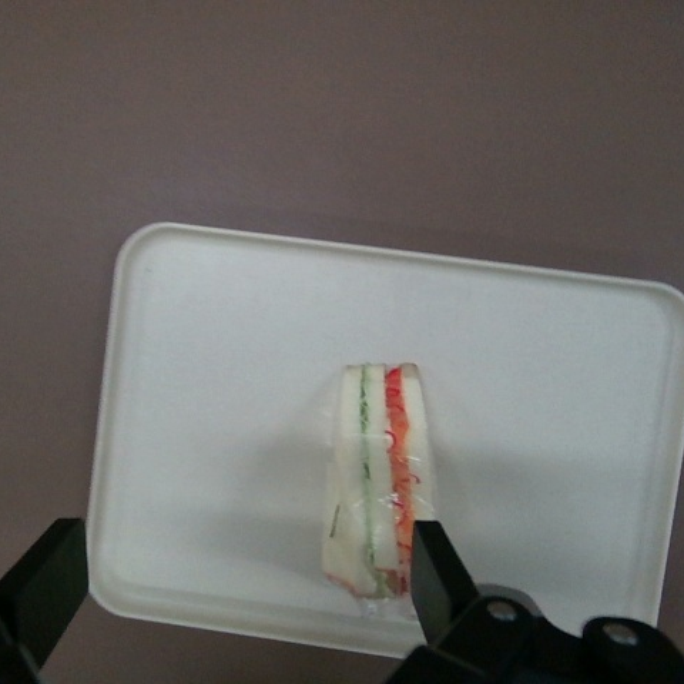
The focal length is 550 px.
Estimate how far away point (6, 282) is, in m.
0.375
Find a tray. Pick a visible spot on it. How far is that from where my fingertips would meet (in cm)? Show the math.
Where the fingertips would meet: at (253, 526), depth ~ 16.3 cm
Tray: at (220, 371), depth ~ 36.7 cm
Forward = object depth - fingertip depth = 36.7 - 16.3 = 20.4 cm
Right of the fingertips ~ -3.7 cm
Down from the fingertips ~ -3.8 cm
Distance = sqrt(forward**2 + right**2 + down**2) = sqrt(20.4**2 + (-3.7)**2 + (-3.8)**2) = 21.1 cm
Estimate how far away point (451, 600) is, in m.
0.112
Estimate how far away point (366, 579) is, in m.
0.315
